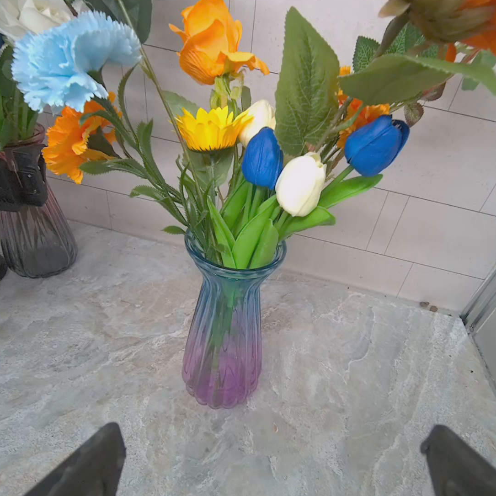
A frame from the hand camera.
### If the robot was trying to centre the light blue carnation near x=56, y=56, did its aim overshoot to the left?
No.

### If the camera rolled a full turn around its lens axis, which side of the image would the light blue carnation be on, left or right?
Left.

